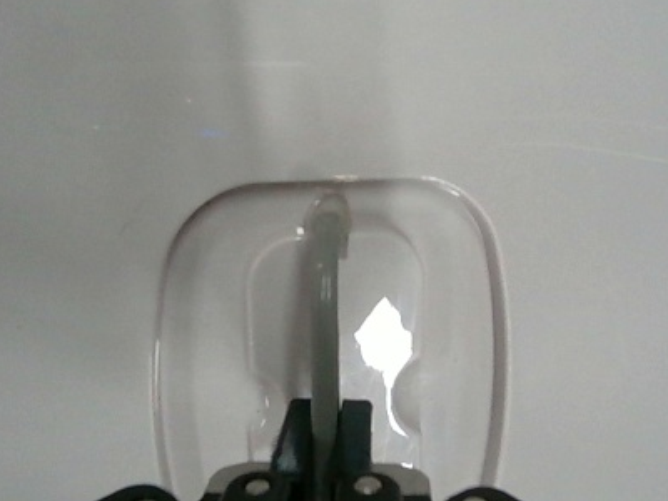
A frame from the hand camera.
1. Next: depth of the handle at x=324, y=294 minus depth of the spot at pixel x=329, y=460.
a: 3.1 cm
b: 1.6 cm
a
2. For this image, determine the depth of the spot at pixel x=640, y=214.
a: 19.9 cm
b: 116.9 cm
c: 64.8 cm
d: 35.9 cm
a
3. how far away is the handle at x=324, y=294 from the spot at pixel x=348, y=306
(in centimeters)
2.0 cm
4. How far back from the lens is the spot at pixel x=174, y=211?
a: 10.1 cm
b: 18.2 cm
b
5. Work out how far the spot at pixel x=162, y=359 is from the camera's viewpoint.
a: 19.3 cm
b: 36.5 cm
a
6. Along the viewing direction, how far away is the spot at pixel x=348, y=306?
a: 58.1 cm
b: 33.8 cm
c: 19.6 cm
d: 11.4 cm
c
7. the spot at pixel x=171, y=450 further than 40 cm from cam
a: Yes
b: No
b
